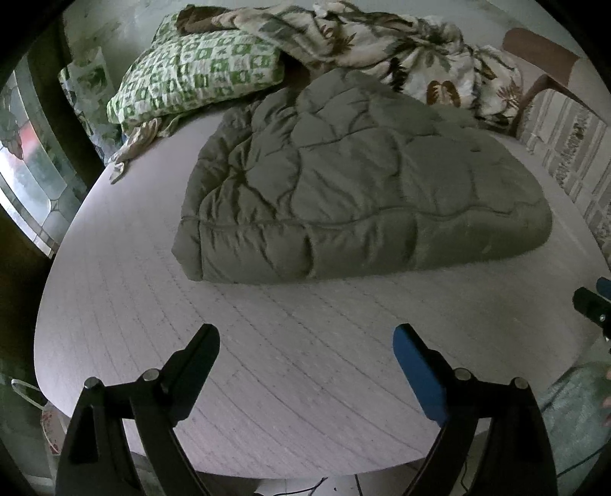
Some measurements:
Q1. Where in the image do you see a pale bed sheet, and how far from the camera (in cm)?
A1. (267, 343), 22 cm

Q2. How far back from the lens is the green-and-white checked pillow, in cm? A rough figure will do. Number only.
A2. 38

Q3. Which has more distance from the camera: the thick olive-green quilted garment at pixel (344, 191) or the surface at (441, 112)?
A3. surface at (441, 112)

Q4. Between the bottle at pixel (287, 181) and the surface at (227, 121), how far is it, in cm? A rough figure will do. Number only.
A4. No bottle visible

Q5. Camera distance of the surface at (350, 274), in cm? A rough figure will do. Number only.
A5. 22

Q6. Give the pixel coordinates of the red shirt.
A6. Not in frame

